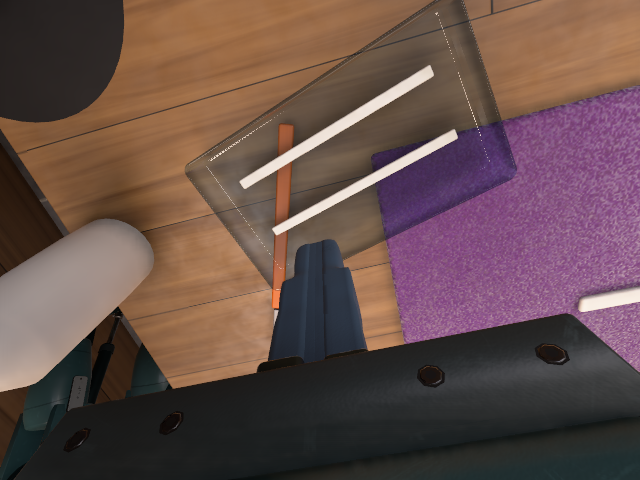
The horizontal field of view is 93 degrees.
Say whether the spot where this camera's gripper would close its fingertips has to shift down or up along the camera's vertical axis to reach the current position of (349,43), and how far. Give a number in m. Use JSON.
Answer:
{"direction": "up", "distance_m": 0.215}

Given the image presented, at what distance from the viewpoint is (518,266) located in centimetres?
42.2

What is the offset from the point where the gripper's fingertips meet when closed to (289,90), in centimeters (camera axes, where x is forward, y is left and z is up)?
(18.7, 3.4, 17.5)

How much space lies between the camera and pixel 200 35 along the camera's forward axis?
31.7cm

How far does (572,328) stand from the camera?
56 millimetres

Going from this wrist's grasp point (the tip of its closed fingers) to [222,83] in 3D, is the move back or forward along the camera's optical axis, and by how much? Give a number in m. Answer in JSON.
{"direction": "forward", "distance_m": 0.183}

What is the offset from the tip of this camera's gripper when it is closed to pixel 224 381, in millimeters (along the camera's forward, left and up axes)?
(-86, 21, -21)

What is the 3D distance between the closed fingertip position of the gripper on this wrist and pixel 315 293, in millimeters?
44

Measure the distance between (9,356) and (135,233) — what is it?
0.188 meters

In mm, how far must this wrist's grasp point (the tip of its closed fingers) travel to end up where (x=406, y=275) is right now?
303

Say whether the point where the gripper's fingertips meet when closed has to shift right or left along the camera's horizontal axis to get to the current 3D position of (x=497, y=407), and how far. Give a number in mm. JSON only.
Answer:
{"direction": "right", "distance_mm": 27}

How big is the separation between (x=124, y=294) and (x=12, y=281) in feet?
0.352

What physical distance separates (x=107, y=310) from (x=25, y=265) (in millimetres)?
85

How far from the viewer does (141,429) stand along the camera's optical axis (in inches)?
2.37

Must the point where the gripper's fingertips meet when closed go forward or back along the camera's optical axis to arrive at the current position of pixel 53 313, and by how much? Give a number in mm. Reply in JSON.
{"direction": "forward", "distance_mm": 121}

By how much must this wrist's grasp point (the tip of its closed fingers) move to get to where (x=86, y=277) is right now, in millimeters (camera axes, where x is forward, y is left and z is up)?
(163, 241, -29)

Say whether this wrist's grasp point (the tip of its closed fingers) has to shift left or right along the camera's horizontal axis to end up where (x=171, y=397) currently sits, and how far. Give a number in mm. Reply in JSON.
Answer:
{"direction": "left", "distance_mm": 32}

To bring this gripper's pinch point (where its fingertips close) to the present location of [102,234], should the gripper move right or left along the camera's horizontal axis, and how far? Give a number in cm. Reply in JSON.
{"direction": "left", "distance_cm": 26.1}

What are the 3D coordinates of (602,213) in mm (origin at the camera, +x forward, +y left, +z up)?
(390, -359, 34)

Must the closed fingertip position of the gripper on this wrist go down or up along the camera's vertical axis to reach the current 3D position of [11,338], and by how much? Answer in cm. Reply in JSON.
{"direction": "down", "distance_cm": 6.9}
